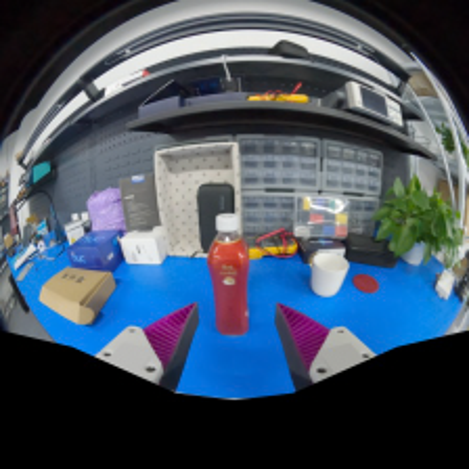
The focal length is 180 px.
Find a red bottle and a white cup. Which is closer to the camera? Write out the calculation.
Red bottle: at (229, 254), depth ~ 24.3 cm
White cup: at (321, 275), depth ~ 35.6 cm
Depths: 24.3 < 35.6
Answer: red bottle
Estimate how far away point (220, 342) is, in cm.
29.0
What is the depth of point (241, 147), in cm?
53.1
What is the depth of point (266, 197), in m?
0.59
